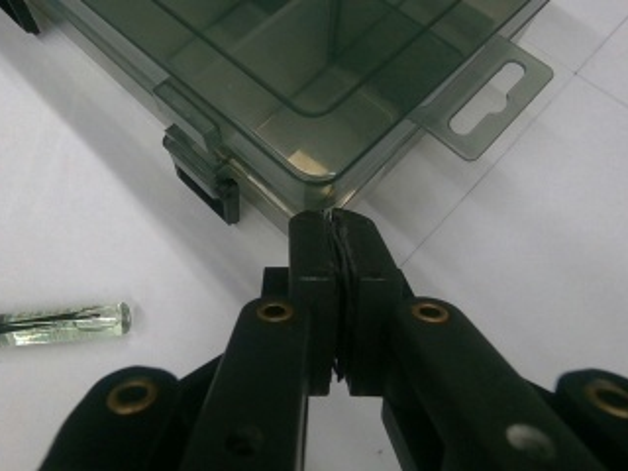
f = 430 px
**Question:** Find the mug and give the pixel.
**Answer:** I can't find the mug in this picture.

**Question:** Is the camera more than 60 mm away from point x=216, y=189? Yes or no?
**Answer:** Yes.

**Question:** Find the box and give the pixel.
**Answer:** x=301, y=89

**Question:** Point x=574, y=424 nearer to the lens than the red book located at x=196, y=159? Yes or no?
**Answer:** I can't spot any red book.

